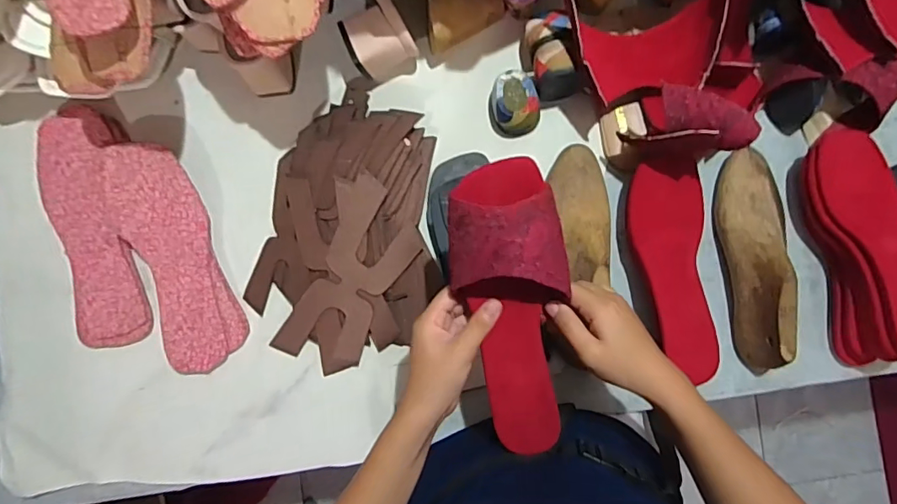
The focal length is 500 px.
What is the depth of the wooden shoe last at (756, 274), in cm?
53.3
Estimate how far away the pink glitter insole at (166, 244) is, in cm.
52.7
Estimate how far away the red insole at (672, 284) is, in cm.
52.2
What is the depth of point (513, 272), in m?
0.386
